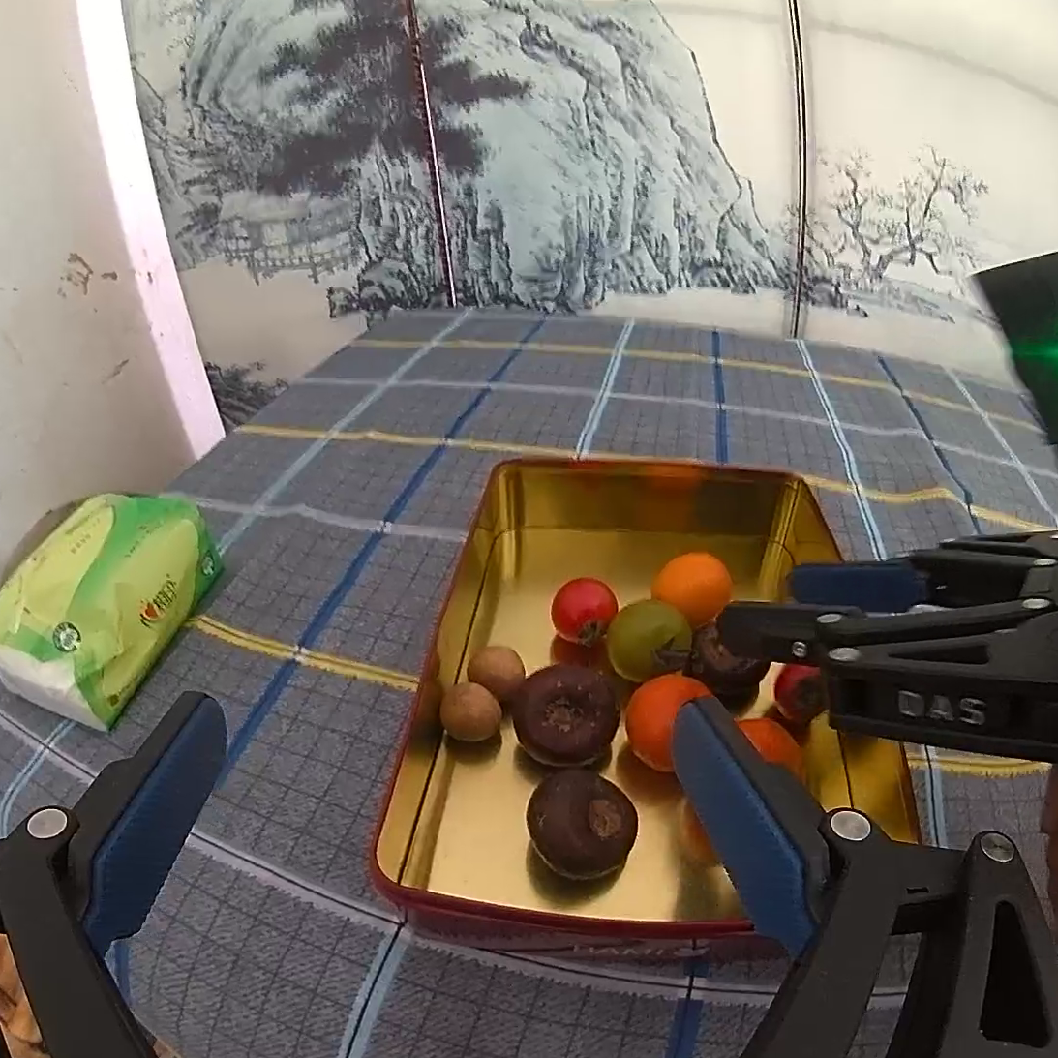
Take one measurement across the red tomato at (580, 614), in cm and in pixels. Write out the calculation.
True size ≈ 3.1 cm
Opposite edges: (568, 639), (598, 579)
Apparent size = sqrt((598 - 568)^2 + (639 - 579)^2) = 67 px
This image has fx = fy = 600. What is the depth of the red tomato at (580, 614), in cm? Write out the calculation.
Depth = focal length * true size / apparent size = 600 * 3.1 / 67 = 27.8 cm
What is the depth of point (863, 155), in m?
0.505
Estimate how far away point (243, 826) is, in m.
0.215
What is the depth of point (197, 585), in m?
0.325
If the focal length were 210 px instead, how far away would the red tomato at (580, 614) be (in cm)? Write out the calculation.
Depth = focal length * true size / apparent size = 210 * 3.1 / 67 = 9.7 cm
